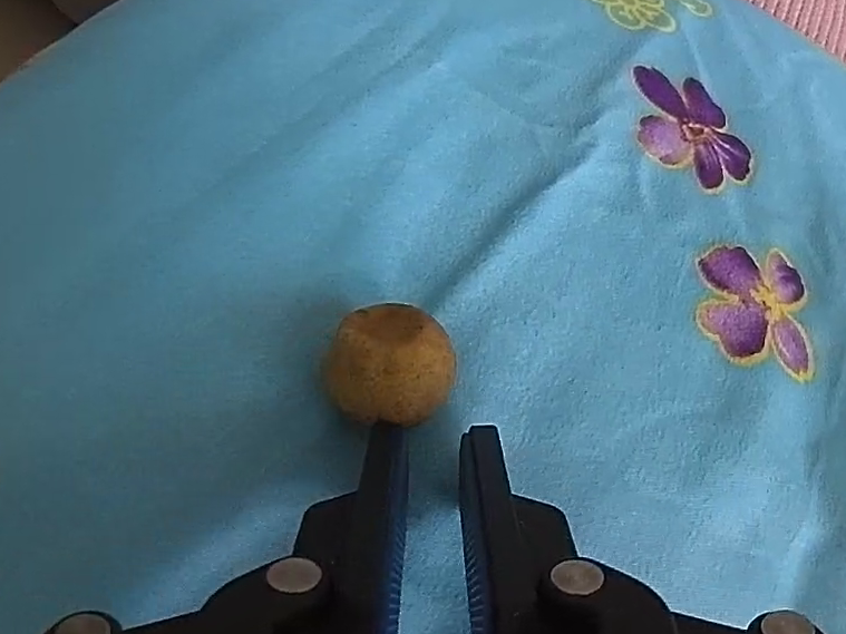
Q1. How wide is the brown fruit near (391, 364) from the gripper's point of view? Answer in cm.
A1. approx. 2.4 centimetres

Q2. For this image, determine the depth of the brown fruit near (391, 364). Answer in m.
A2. approx. 0.121 metres

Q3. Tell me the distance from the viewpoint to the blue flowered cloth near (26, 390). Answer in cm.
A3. approx. 11.3 centimetres

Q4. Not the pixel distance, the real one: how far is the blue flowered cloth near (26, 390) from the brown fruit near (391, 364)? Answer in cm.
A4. approx. 7.1 centimetres

